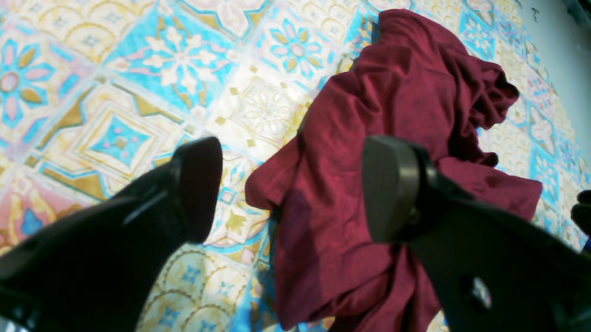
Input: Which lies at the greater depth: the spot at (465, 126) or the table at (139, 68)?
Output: The spot at (465, 126) is more distant.
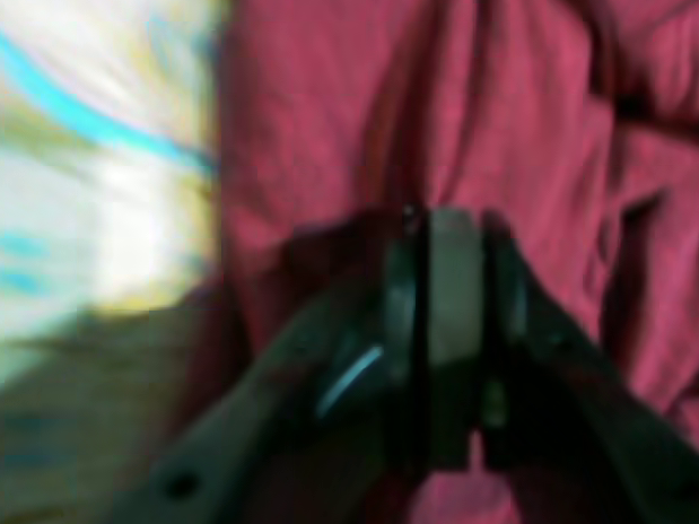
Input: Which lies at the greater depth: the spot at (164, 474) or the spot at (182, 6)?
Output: The spot at (182, 6) is more distant.
